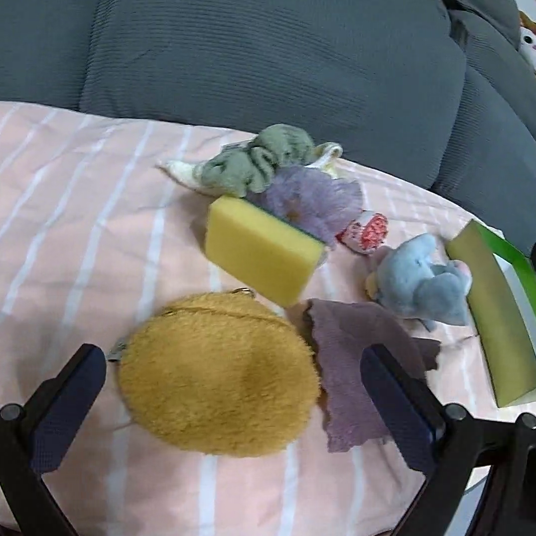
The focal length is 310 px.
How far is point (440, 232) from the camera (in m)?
0.421
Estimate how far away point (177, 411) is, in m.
0.152
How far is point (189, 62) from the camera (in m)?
0.374
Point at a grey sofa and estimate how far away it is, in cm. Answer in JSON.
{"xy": [236, 33], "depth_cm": 34.9}
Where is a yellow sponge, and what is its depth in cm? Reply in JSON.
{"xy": [262, 250], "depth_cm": 23.6}
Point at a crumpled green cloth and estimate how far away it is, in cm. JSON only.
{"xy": [255, 160], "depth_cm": 23.4}
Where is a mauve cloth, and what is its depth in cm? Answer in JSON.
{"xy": [350, 356], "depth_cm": 20.4}
